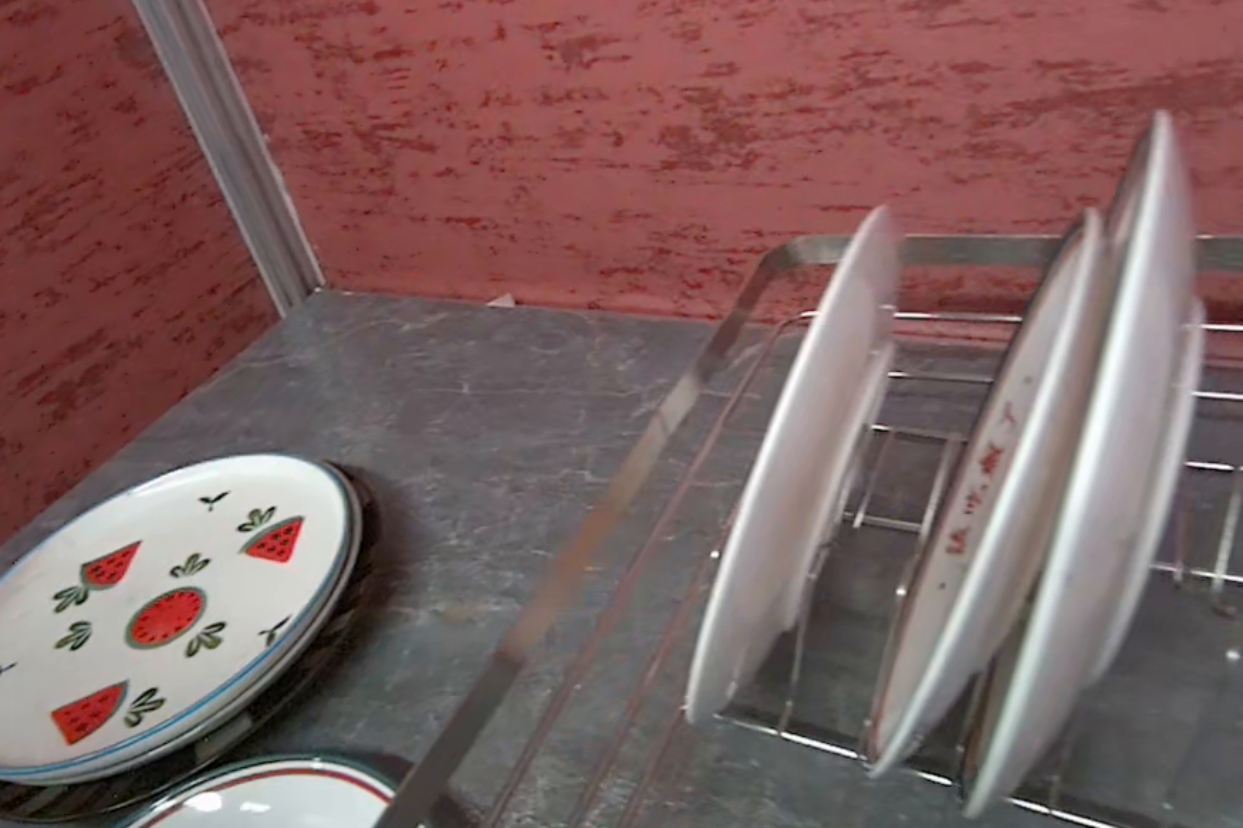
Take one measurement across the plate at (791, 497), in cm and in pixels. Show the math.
True span ≈ 15.9 cm
Edges: (711, 715), (894, 215)
Span in the image = sqrt((894 - 711)^2 + (715 - 215)^2) = 532 px
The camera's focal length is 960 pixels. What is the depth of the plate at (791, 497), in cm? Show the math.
Distance = focal length * true span / span in the image = 960 * 15.9 / 532 = 28.7 cm
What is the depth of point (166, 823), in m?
0.393
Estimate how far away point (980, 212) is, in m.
0.524
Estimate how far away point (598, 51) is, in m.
0.587
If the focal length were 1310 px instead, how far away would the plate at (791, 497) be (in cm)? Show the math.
Distance = focal length * true span / span in the image = 1310 * 15.9 / 532 = 39.2 cm
